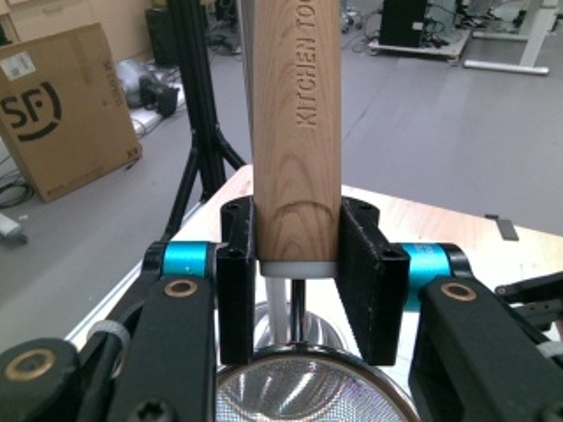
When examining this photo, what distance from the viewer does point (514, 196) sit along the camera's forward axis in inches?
65.28

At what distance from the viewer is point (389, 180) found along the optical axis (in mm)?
1770

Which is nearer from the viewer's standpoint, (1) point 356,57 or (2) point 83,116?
(2) point 83,116

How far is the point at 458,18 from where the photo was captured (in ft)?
11.54

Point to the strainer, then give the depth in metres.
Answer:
[296,132], 0.083 metres

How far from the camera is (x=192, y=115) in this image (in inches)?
54.61

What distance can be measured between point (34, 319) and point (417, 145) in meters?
1.83

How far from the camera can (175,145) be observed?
6.712ft

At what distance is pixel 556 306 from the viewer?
0.31m

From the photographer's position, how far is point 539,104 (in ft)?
7.61

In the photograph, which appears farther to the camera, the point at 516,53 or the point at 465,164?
the point at 516,53

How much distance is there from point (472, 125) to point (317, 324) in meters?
2.06

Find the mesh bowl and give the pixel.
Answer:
[315,391]

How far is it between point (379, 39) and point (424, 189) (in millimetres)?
1818

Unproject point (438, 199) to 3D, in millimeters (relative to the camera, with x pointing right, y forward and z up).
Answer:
(660, 1650, 48)

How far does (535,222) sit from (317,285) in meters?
1.40

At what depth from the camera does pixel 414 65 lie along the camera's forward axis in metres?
2.88

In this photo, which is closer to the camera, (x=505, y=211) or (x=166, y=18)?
(x=505, y=211)

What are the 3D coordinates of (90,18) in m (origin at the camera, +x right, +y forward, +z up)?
(-1.239, 2.389, 1.250)
